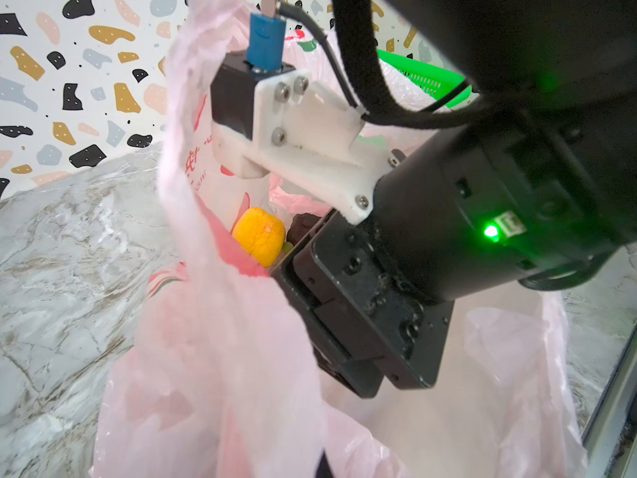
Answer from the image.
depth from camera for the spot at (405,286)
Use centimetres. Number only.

10.5

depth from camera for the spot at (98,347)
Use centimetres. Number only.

25.9

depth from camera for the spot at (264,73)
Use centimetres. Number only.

10.7

